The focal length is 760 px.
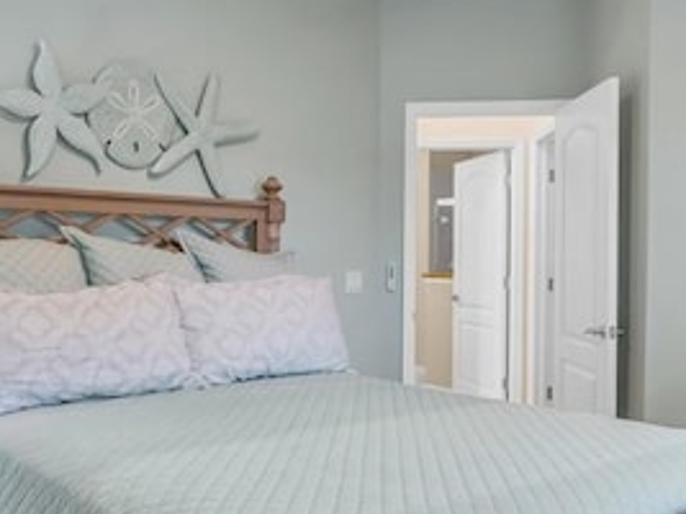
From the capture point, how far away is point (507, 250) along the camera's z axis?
5839 millimetres

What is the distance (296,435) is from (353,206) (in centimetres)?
231

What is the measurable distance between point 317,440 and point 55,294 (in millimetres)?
1001

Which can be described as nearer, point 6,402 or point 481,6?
point 6,402

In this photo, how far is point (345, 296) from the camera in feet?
13.1

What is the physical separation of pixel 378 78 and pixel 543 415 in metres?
2.47

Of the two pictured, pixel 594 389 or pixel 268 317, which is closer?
pixel 268 317

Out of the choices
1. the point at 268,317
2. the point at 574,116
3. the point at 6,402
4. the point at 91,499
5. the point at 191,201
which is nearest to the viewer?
the point at 91,499

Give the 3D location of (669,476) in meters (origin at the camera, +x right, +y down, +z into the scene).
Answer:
(0.65, 0.45, 1.63)

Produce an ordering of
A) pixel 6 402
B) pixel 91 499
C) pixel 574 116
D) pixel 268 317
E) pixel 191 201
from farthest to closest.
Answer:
pixel 574 116, pixel 191 201, pixel 268 317, pixel 6 402, pixel 91 499

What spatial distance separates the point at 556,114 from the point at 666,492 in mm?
2759

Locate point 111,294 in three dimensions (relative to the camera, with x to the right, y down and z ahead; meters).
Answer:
(-0.73, 0.12, 2.34)

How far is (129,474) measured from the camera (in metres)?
1.49

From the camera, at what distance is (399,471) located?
5.12 feet

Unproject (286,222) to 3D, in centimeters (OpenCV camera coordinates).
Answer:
(-29, -17, 374)

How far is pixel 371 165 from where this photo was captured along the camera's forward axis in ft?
13.5

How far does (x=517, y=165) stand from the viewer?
577 centimetres

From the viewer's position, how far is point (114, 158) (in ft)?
10.0

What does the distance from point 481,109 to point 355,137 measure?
653mm

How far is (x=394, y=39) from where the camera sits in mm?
4168

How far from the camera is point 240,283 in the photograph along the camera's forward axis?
8.96 feet

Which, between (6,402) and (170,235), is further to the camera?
(170,235)

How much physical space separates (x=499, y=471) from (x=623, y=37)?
8.87 feet
